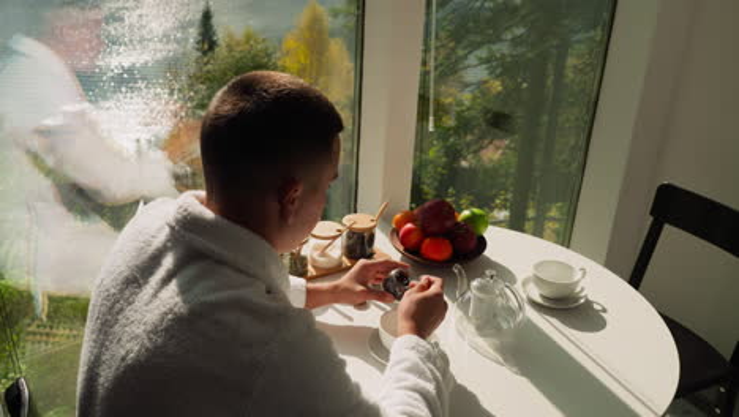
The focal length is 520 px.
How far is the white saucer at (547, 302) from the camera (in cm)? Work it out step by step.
Edge pixels: (520, 286), (587, 298)
Actual size: about 15.3 cm
Size in pixels = sqrt((587 - 520)^2 + (298 - 286)^2) = 68 px
Distance from the camera = focal length * actual size / size in pixels = 520 * 15.3 / 68 = 117.0 cm
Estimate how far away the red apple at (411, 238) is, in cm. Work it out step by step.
Edge pixels: (411, 222), (411, 251)
Actual size: about 7.3 cm
Size in pixels = 251 - 222 = 29 px
Distance from the camera = focal length * actual size / size in pixels = 520 * 7.3 / 29 = 130.9 cm
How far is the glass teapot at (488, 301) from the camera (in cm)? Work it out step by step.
Edge pixels: (455, 301), (524, 302)
Actual size: about 14.0 cm
Size in pixels = sqrt((524 - 455)^2 + (302 - 301)^2) = 69 px
Distance from the camera = focal length * actual size / size in pixels = 520 * 14.0 / 69 = 105.5 cm
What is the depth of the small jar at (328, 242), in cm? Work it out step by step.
Edge pixels: (326, 220), (326, 270)
Actual size: about 12.6 cm
Size in pixels = 270 - 220 = 50 px
Distance from the camera = focal length * actual size / size in pixels = 520 * 12.6 / 50 = 131.0 cm
